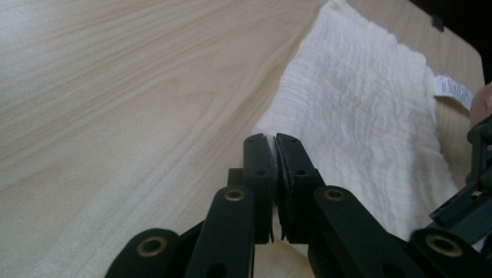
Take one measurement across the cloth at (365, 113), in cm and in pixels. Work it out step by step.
Actual size ≈ 15.7 cm
Edge pixels: (292, 60), (450, 176)
Size in pixels = √((450 − 292)² + (176 − 60)²) = 196 px
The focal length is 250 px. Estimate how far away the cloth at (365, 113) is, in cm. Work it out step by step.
Depth = focal length × actual size / size in pixels = 250 × 15.7 / 196 = 20.0 cm
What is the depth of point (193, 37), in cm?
17.8
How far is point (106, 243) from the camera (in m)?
0.100
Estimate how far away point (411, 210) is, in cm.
16.4
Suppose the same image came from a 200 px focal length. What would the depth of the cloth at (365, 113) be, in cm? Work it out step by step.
Depth = focal length × actual size / size in pixels = 200 × 15.7 / 196 = 16.0 cm
